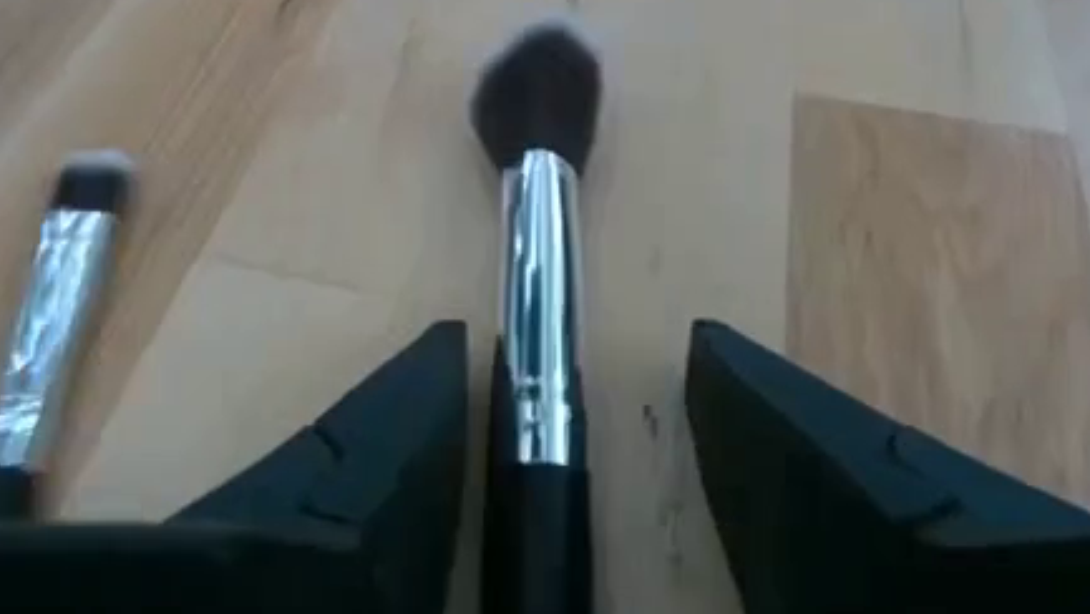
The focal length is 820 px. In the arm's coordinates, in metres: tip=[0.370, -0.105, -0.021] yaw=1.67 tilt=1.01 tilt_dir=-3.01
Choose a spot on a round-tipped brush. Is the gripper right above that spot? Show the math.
Round-tipped brush: pixel (534, 300)
Going straight down, the gripper lands at: (584, 363)
Error right in the image ≈ -0.006 m
Error up in the image ≈ 0.002 m
Image right, in the arm's axes = (cos(yaw), sin(yaw)) = (cos(1.67), sin(1.67)) = (-0.099, 0.995)
Image up, in the arm's axes = (-sin(yaw), cos(yaw)) = (-0.995, -0.099)
Move = error right * image right + error up * image up = -0.006 * (-0.099, 0.995) + 0.002 * (-0.995, -0.099) = (-0.001, -0.006) m
Goal = tip + move = (0.370, -0.105) + (-0.001, -0.006) = (0.369, -0.111) m
Length of the move = sqrt((-0.001)^2 + (-0.006)^2) = 0.006 m
Lined up (within 0.02 m)? 0.006 < 0.02, so yes
